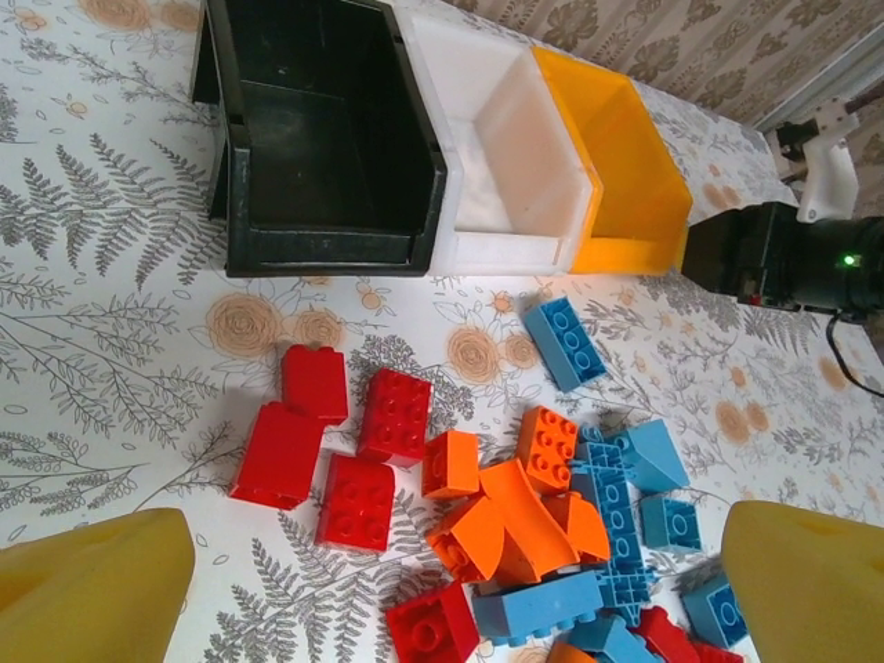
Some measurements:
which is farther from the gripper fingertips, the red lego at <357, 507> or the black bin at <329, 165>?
the black bin
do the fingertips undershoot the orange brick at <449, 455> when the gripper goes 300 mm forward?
no
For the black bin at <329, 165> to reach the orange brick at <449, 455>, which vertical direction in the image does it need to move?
down
